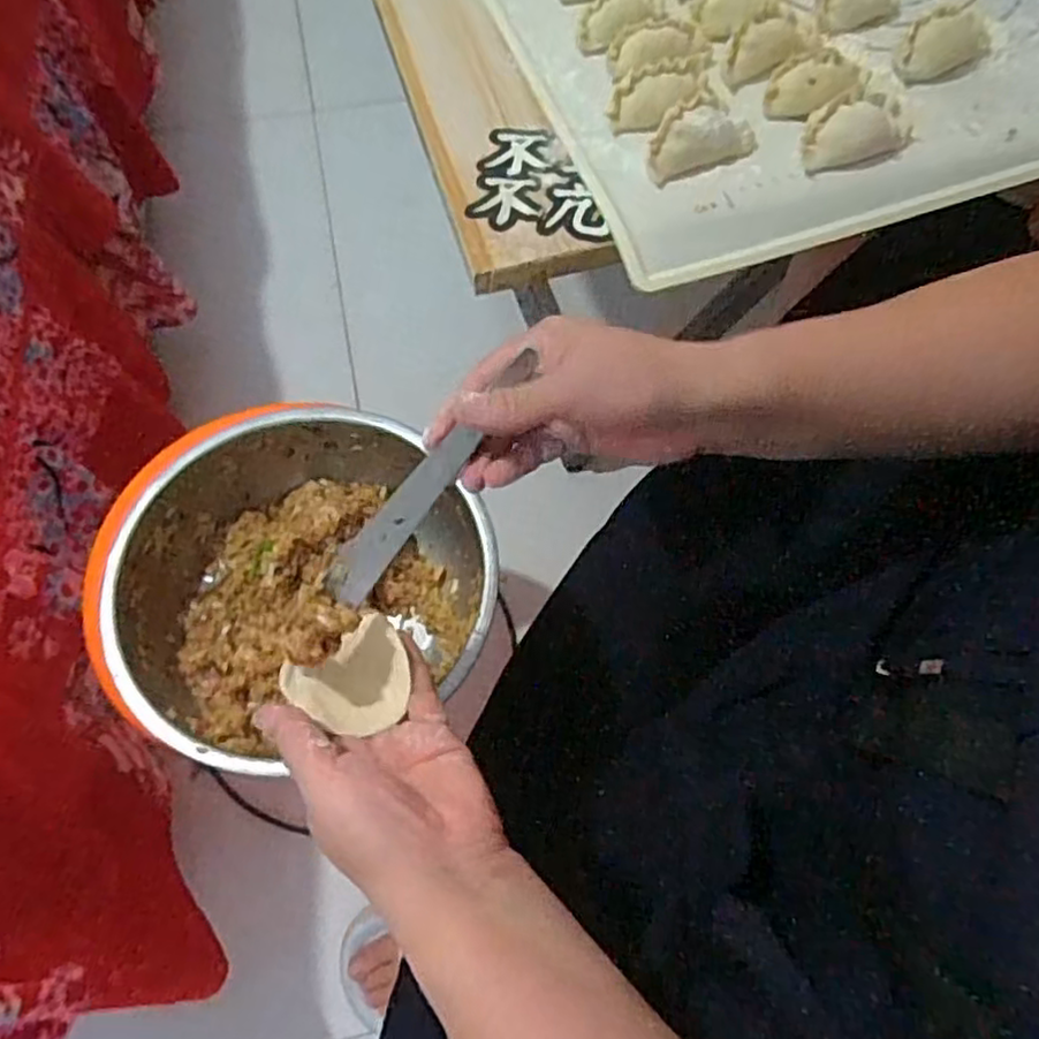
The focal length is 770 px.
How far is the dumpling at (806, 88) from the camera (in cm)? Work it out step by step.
Endpoints: (766, 117), (852, 61)
True span ≈ 5.4 cm
Apparent span = √((852 − 766)² + (117 − 61)²) = 103 px
Distance from the camera = focal length × true span ÷ apparent span = 770 × 5.4 ÷ 103 = 40.4 cm
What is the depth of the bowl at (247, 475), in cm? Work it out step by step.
Endpoints: (81, 593), (498, 590)
True span ≈ 26.8 cm
Apparent span = √((498 − 81)² + (593 − 590)²) = 417 px
Distance from the camera = focal length × true span ÷ apparent span = 770 × 26.8 ÷ 417 = 49.5 cm
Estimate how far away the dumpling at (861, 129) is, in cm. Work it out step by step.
Endpoints: (800, 157), (908, 123)
True span ≈ 5.8 cm
Apparent span = √((908 − 800)² + (157 − 123)²) = 113 px
Distance from the camera = focal length × true span ÷ apparent span = 770 × 5.8 ÷ 113 = 39.5 cm
